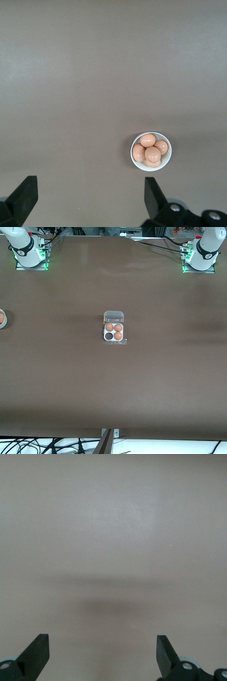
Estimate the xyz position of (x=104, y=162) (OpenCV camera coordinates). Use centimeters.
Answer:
(-3.0, 15.6, 57.6)

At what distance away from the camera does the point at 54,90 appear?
1.745 feet

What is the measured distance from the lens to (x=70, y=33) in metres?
0.51

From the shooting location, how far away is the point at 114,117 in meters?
0.55

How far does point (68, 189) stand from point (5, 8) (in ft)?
1.86

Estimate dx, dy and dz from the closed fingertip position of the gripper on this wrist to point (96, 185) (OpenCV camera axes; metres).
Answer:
(-0.037, 0.173, 0.424)

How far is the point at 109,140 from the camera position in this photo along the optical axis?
1.853 ft

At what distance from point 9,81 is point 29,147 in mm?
210

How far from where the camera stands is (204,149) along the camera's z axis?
582 mm

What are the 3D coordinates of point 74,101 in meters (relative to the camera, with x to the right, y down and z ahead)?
(-0.115, -0.036, 0.540)

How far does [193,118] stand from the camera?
1.853 feet

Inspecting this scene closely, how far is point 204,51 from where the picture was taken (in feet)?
1.75

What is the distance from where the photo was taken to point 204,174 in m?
0.60

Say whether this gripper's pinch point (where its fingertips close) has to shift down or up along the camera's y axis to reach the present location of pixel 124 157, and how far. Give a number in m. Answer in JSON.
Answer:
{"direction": "down", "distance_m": 0.077}

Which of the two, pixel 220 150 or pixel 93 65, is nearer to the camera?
pixel 93 65

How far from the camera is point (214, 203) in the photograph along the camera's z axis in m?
0.61

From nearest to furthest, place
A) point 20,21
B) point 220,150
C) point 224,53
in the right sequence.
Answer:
point 20,21, point 224,53, point 220,150

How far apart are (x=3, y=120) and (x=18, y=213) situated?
0.51m

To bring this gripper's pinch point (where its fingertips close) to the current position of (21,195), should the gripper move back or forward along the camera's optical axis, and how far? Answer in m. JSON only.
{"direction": "back", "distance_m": 0.045}

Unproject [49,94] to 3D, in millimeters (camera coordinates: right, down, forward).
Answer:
(-189, -55, 534)

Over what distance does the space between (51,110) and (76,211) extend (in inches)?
13.58

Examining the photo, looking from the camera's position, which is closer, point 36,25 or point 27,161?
point 36,25

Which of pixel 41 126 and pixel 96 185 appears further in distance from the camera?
pixel 96 185

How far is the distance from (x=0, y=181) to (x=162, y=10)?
0.72 metres

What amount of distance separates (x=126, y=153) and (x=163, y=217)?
1.577 ft

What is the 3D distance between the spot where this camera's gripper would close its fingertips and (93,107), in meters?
0.39

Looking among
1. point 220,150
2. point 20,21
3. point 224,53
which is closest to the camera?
point 20,21
